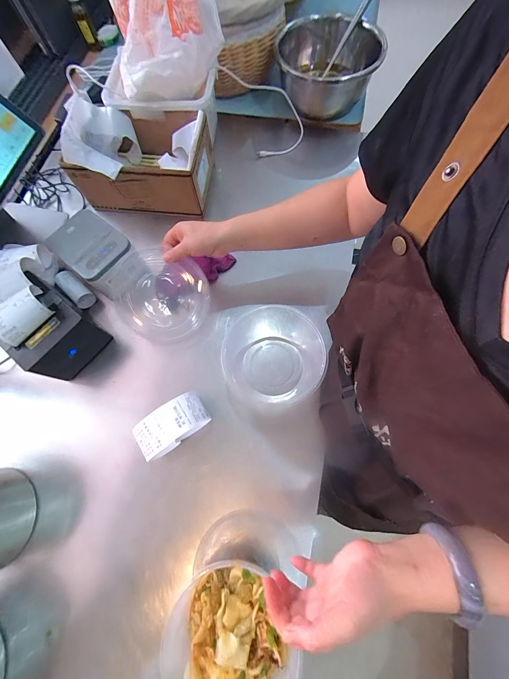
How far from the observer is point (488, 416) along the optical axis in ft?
0.52

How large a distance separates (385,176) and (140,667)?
0.99m

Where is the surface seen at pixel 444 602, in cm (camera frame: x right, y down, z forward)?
(16.1, 22.3, 23.0)

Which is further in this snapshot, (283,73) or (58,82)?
(58,82)

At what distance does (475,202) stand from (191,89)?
69.3cm

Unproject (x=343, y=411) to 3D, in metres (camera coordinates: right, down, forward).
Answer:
(0.123, 0.100, 0.373)

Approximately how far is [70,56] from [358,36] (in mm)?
838

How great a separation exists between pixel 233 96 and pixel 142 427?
2.834 feet

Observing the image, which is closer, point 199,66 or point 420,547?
point 420,547

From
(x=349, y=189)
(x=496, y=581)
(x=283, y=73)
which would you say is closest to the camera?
(x=496, y=581)

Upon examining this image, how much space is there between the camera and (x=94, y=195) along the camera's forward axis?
609mm

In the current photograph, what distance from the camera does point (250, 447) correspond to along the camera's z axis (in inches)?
18.57

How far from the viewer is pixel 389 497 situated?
0.37 meters

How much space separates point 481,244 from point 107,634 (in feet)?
3.08

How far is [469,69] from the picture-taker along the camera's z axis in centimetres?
17.4

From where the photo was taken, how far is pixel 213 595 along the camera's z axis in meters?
0.37

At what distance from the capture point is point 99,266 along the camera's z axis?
1.627 ft

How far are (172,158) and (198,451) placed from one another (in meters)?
0.65

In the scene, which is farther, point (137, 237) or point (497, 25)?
point (137, 237)

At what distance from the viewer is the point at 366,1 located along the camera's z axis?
25.88 inches

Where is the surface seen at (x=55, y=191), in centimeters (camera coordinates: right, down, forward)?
(-48.5, -36.1, 65.9)

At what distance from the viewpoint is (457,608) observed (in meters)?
0.23

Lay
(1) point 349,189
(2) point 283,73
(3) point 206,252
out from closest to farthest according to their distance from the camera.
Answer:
(1) point 349,189, (3) point 206,252, (2) point 283,73
